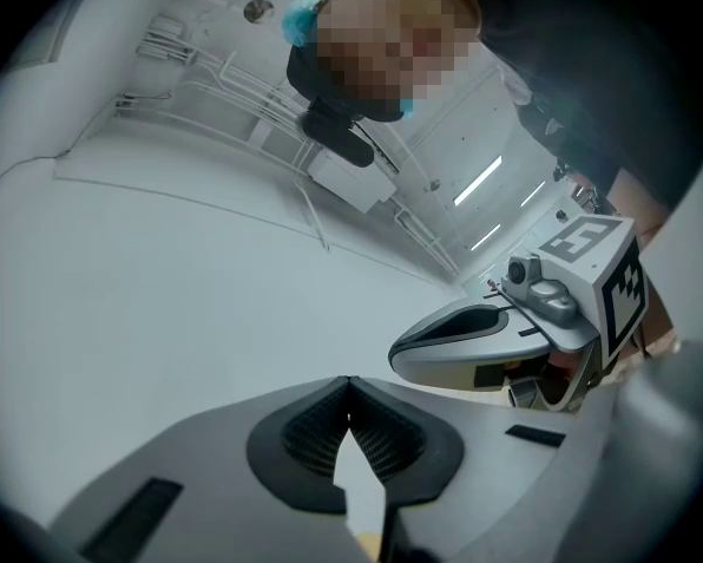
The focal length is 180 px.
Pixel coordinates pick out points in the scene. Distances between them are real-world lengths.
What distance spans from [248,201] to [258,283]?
0.640 m

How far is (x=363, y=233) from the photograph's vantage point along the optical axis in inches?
83.89

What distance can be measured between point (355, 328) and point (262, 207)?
3.062ft

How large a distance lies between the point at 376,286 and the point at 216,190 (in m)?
1.267

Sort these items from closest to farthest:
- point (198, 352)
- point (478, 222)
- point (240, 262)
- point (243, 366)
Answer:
1. point (198, 352)
2. point (243, 366)
3. point (240, 262)
4. point (478, 222)

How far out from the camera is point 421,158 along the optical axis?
2318 mm

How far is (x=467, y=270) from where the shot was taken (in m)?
5.770

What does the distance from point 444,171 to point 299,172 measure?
8.155ft

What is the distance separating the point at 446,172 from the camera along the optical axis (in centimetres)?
267.7

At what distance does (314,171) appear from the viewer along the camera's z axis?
5.129 ft

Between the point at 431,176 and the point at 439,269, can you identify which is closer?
the point at 431,176

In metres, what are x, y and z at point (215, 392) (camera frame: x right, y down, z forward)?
(-0.344, 0.279, 0.335)

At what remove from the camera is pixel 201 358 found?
1.191 ft

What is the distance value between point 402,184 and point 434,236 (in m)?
1.082

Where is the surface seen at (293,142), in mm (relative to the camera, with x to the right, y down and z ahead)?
(-555, -1358, 1436)

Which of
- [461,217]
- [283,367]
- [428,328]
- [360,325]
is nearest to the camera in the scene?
[428,328]

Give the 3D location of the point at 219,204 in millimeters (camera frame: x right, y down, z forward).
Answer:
(-686, -411, 769)

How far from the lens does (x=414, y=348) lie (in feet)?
0.385

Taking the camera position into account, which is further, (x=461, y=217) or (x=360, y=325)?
(x=461, y=217)

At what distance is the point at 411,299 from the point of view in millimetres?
1779

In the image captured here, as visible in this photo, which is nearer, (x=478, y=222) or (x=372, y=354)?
(x=372, y=354)

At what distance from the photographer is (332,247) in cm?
130.0

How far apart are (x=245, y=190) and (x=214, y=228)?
506 millimetres
